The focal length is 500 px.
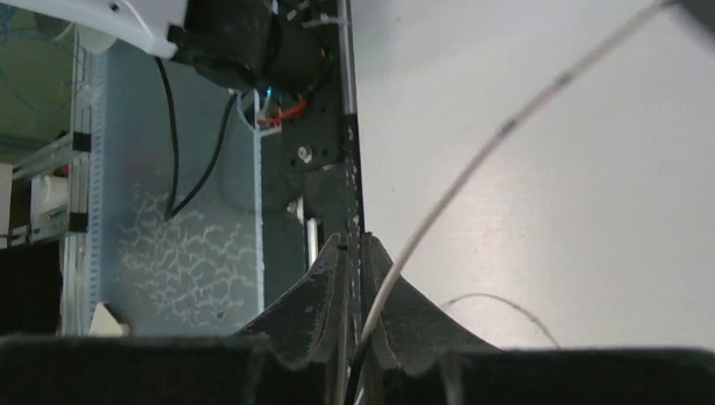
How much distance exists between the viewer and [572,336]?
12.43 inches

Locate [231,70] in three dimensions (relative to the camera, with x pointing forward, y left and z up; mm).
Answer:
(376, 95, 100)

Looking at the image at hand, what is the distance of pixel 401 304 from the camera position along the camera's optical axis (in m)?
0.09

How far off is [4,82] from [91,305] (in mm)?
1763

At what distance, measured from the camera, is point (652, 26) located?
0.986 ft

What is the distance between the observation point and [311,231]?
0.46m

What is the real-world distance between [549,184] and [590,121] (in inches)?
1.88

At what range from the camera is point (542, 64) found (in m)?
0.34

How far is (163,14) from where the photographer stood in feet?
1.10

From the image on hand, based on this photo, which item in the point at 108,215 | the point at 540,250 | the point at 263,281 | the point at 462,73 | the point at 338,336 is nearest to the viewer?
the point at 338,336

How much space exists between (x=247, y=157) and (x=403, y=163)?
0.19m

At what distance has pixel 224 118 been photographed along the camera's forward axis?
0.55m

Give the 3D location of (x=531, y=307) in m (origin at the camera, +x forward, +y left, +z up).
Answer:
(0.333, -0.115, -0.069)

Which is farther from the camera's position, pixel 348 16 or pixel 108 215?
pixel 108 215

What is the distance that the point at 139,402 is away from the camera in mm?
31

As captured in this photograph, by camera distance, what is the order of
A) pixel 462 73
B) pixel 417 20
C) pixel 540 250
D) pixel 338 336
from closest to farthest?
pixel 338 336, pixel 540 250, pixel 462 73, pixel 417 20

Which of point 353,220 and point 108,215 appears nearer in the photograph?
point 353,220

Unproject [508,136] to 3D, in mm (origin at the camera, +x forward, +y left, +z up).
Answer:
(352, -106, 46)

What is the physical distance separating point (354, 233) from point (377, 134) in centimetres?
8.6

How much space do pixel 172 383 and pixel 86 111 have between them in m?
0.87

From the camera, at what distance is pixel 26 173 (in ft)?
2.90

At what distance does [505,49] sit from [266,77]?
0.19m

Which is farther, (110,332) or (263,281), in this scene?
(110,332)
